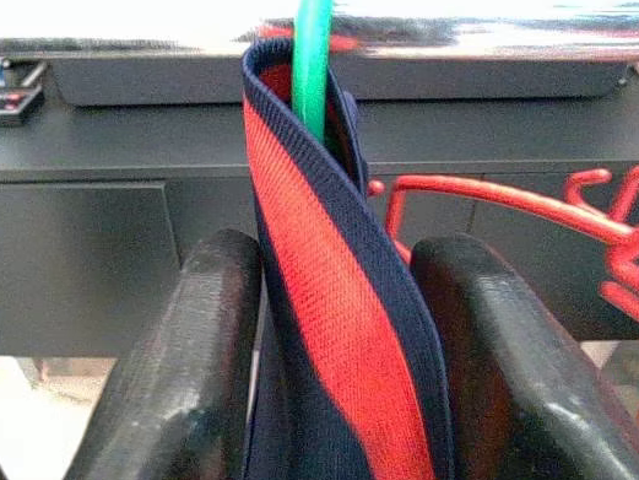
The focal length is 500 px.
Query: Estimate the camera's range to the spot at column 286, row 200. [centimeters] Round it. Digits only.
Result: 7
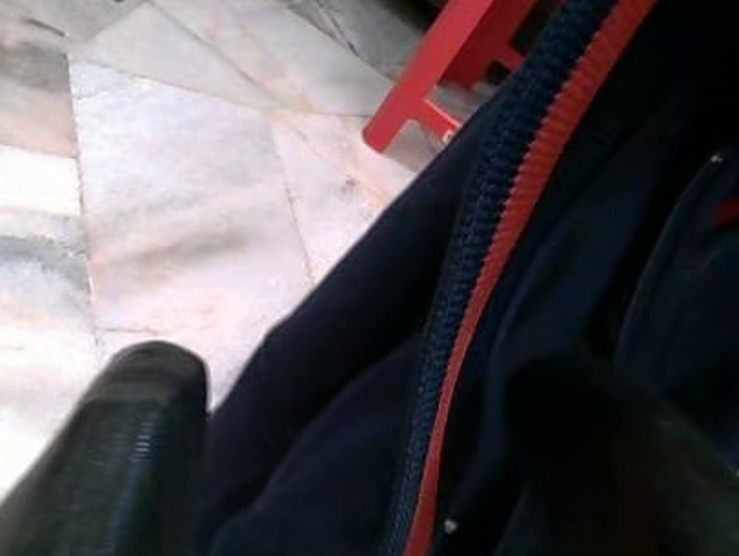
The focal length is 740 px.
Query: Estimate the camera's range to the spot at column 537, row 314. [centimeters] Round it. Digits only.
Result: 10
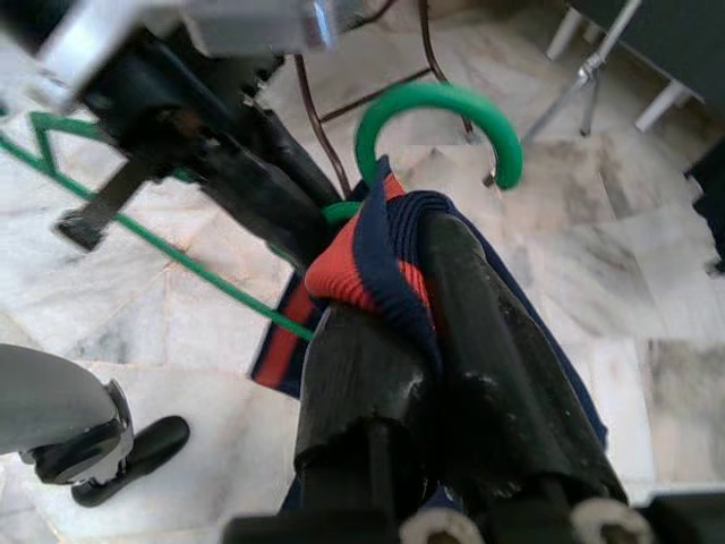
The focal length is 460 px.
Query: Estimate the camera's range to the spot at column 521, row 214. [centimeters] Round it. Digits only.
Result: 113
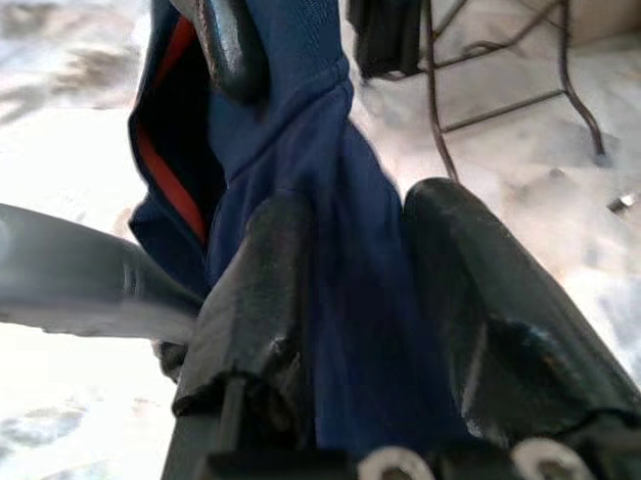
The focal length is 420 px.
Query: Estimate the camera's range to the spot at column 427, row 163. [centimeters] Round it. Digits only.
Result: 110
